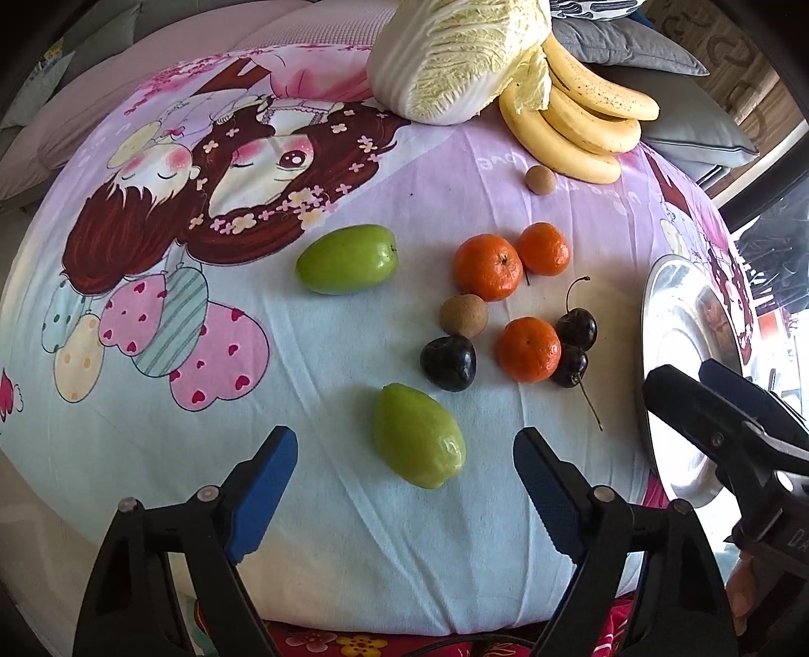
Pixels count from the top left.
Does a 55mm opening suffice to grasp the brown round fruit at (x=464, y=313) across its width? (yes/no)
Yes
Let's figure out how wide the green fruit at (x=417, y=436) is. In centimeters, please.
About 5.0cm across.
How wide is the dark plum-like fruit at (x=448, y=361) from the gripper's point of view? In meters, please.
About 0.028m, judging by the image.
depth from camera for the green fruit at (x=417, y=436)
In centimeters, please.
Estimated at 13.1cm.
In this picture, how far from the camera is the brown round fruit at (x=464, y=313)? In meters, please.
0.159m from the camera.
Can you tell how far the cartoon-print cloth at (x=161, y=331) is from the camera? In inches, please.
It's 5.8in away.
